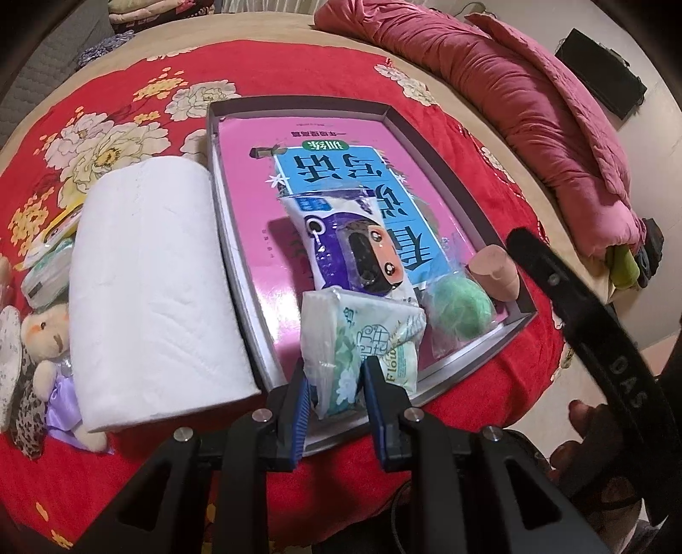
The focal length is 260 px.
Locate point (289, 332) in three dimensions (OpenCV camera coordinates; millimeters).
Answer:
(-29, 21, 154)

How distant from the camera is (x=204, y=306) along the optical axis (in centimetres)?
9.0

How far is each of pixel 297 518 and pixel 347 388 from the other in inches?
3.90

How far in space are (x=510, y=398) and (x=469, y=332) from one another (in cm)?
9.7

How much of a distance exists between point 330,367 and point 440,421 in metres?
0.045

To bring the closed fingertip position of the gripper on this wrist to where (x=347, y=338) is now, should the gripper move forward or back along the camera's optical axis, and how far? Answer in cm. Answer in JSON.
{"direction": "back", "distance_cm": 2.8}

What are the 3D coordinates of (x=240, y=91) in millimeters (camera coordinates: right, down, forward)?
(-138, -290, 263)

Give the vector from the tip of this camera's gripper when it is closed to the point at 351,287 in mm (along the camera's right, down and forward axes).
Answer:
(8, -41, 13)

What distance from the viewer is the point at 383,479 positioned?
5.25 inches

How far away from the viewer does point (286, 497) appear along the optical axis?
0.115 meters

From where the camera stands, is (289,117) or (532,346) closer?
(532,346)

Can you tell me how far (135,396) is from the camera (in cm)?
6.3

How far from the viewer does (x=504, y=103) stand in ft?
1.339

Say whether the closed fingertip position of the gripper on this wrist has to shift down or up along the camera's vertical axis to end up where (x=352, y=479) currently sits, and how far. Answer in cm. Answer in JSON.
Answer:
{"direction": "down", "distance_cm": 7.3}

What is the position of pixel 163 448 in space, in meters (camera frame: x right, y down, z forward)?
(-0.052, 0.044, 0.055)

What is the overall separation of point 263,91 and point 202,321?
14.17 inches

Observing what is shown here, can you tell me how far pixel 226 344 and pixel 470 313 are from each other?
0.133m

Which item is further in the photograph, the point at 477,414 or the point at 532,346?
the point at 532,346

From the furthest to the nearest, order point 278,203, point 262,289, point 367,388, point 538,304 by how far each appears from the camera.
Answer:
1. point 538,304
2. point 278,203
3. point 262,289
4. point 367,388

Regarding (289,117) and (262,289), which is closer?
(262,289)

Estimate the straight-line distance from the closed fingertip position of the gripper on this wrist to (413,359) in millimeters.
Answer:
41

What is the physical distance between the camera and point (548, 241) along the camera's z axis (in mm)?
298

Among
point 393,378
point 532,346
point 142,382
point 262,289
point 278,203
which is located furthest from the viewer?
point 532,346

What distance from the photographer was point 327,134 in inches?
9.56

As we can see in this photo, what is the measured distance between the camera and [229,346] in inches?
3.64

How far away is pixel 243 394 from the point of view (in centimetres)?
8.8
